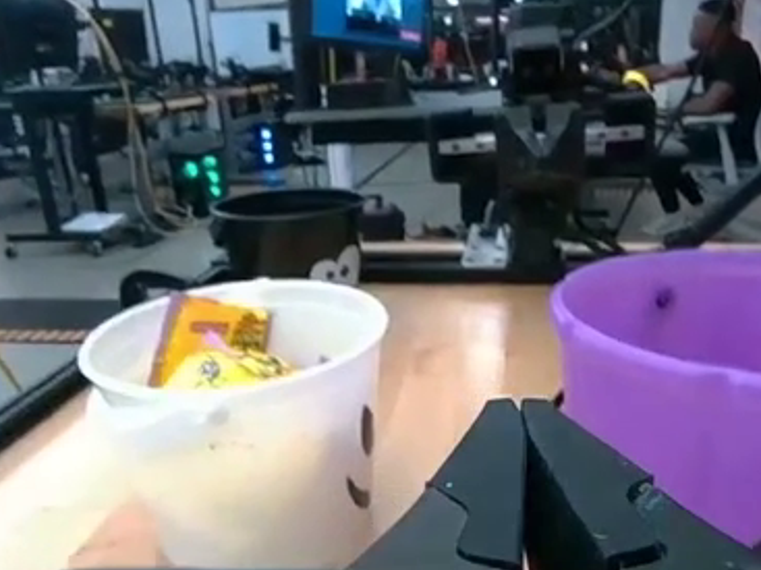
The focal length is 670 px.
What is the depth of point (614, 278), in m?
0.367
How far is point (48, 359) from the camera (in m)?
2.604
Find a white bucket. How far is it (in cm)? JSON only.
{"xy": [249, 454], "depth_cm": 28.8}
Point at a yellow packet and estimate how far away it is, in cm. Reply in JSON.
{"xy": [179, 343], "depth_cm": 35.6}
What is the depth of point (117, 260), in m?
3.842
